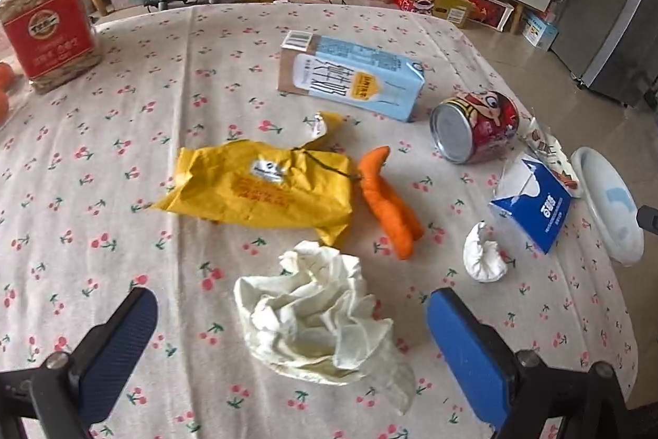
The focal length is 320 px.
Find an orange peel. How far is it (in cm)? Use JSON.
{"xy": [389, 204], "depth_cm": 20.1}
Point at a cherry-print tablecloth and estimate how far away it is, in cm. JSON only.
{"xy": [43, 238], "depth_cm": 18.2}
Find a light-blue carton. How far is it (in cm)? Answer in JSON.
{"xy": [349, 78], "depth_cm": 24.6}
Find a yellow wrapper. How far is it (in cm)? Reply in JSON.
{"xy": [260, 191], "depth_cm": 20.3}
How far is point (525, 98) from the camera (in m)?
0.886
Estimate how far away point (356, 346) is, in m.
0.134
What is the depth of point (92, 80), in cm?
26.7
